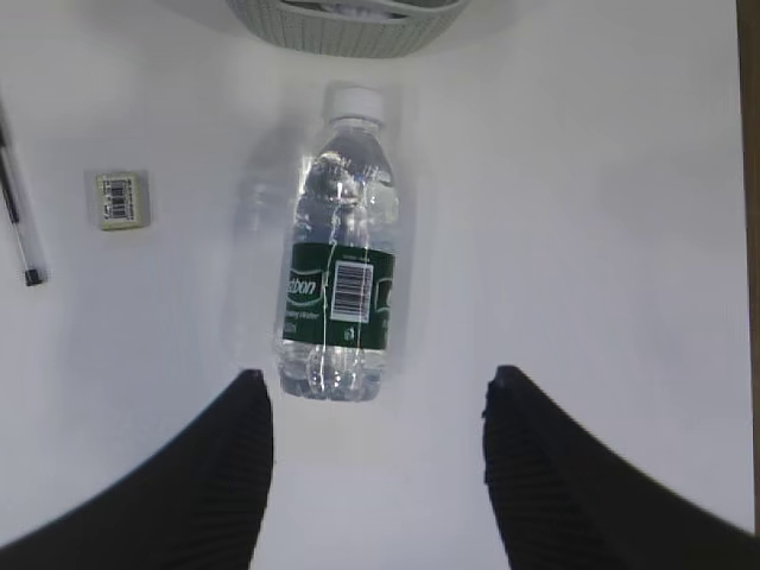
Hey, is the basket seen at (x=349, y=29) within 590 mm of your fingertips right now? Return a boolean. true
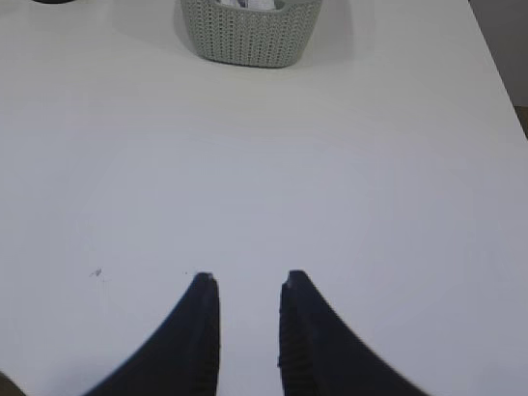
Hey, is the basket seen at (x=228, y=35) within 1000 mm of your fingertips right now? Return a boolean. true
